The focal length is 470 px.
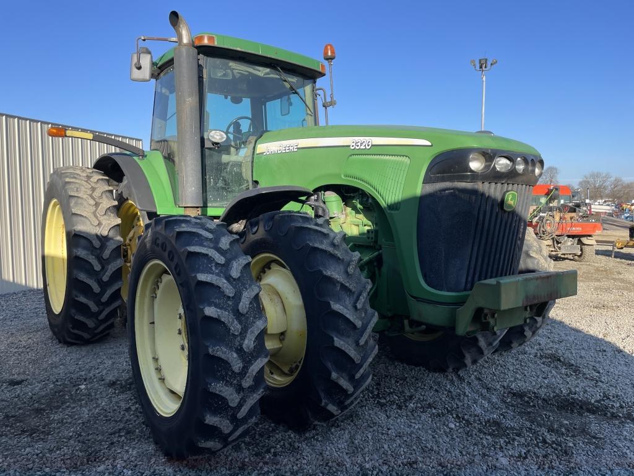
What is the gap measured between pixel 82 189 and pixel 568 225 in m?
9.91

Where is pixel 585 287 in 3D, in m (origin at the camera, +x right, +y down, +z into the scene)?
(4.37, 0.81, 7.61)

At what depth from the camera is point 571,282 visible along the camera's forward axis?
2.69 meters

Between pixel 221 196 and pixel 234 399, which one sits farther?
pixel 221 196

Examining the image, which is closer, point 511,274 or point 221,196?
point 511,274

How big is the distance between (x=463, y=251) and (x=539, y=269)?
0.94 metres

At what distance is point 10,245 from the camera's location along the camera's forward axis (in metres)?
6.98

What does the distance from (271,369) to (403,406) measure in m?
0.91

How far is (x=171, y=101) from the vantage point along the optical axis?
400cm

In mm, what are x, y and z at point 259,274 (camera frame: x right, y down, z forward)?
(-346, 220, 2797)

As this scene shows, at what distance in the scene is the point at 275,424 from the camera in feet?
8.67

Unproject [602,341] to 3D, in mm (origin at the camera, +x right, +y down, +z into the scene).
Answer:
(2822, 1018, 4617)

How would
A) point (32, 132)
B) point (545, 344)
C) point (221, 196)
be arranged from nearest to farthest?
point (221, 196), point (545, 344), point (32, 132)

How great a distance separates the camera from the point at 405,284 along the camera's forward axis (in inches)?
108

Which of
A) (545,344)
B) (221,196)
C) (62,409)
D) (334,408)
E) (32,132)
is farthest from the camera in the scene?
(32,132)

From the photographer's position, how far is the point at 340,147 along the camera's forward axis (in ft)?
9.90

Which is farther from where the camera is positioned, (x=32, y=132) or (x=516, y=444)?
(x=32, y=132)

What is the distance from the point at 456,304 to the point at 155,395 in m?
1.70

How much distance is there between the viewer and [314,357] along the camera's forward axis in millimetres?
2326

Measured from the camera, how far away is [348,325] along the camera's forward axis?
7.41ft

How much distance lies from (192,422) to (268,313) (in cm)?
67

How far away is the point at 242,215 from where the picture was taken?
309 cm

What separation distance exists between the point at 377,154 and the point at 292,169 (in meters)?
0.63
